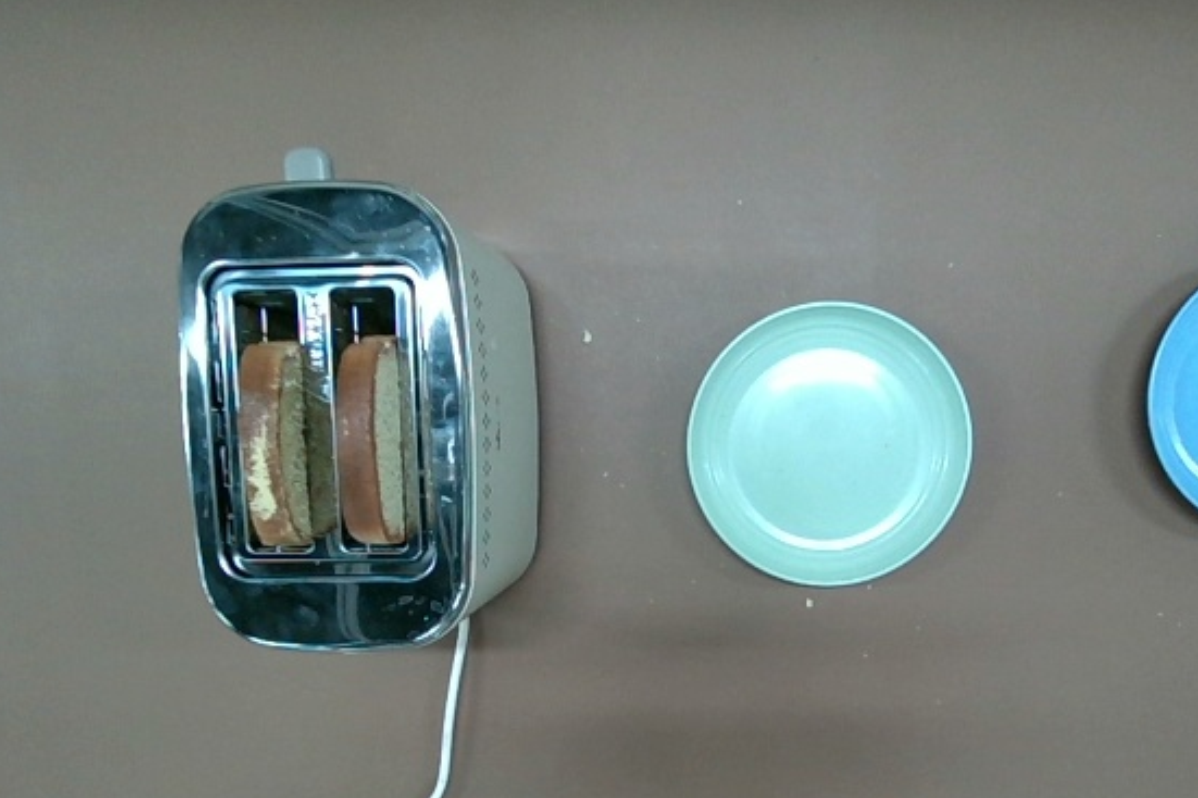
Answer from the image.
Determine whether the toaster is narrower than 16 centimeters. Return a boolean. false
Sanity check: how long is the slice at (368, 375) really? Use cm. 10.3 centimeters
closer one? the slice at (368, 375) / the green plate the slice
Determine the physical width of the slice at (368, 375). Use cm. 3.1 centimeters
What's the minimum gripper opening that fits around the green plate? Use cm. 19.7 centimeters
